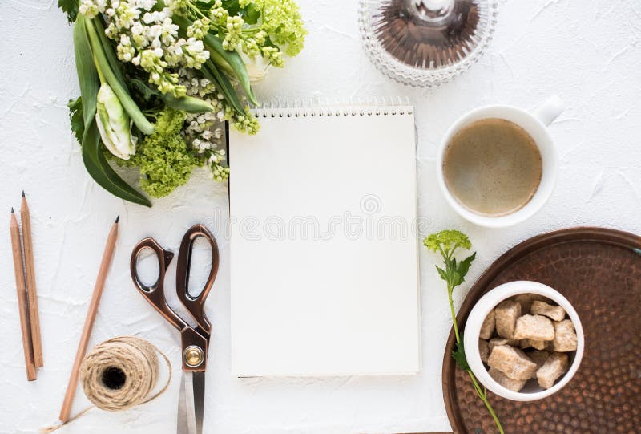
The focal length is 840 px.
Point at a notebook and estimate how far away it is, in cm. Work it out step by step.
Position in the image: (324, 242)
Opposite edges: (322, 375), (329, 107)
Apparent size = sqrt((329 - 322)**2 + (375 - 107)**2) = 268 px
Physical size ~ 21.3 cm
Depth = focal length * physical size / apparent size = 840 * 21.3 / 268 = 66.8 cm
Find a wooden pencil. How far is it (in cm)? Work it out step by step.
Position in the image: (90, 321)
Opposite edges: (62, 422), (117, 218)
Apparent size = sqrt((117 - 62)**2 + (422 - 218)**2) = 211 px
Physical size ~ 17.0 cm
Depth = focal length * physical size / apparent size = 840 * 17.0 / 211 = 67.7 cm
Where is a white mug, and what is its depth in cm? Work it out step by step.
Position in the image: (542, 142)
Opposite edges: (473, 222), (554, 95)
Apparent size = sqrt((554 - 473)**2 + (222 - 95)**2) = 151 px
Physical size ~ 11.3 cm
Depth = focal length * physical size / apparent size = 840 * 11.3 / 151 = 62.9 cm
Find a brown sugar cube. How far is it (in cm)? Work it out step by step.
Position in the image: (511, 362)
Opposite edges: (490, 353), (534, 372)
Apparent size = sqrt((534 - 490)**2 + (372 - 353)**2) = 48 px
Physical size ~ 3.5 cm
Depth = focal length * physical size / apparent size = 840 * 3.5 / 48 = 61.2 cm
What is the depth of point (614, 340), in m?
0.671
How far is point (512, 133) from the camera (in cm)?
64.3
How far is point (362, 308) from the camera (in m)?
0.673
